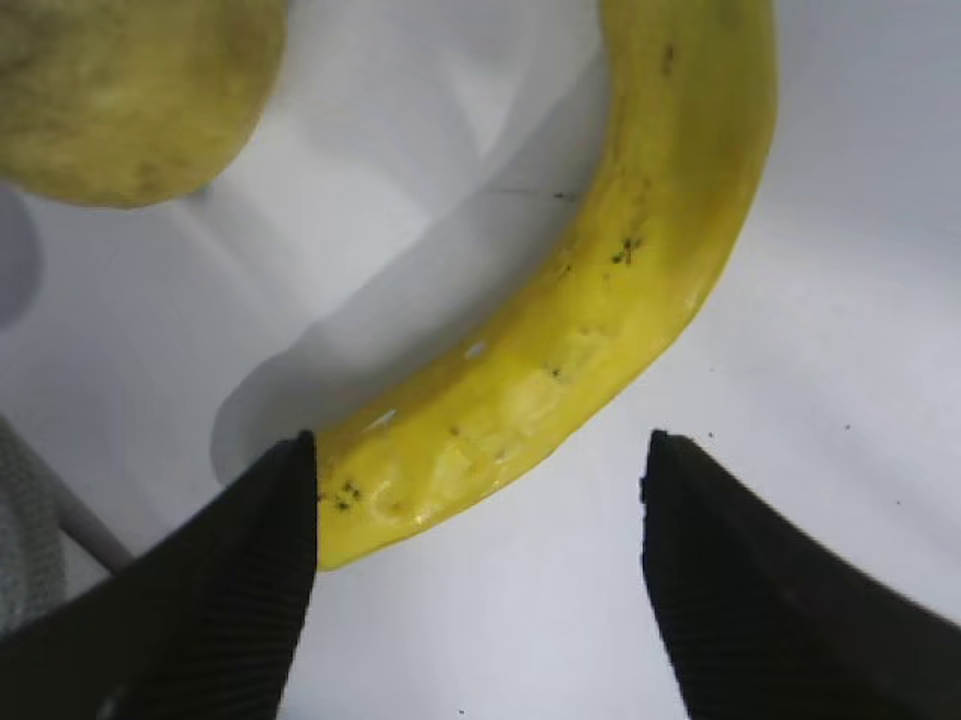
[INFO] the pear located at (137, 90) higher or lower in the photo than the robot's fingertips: higher
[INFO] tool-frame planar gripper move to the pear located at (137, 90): left: 59 mm, then up: 58 mm
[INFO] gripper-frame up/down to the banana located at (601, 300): up: 16 mm
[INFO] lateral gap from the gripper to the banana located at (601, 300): right: 27 mm
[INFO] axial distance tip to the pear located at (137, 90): 39 mm
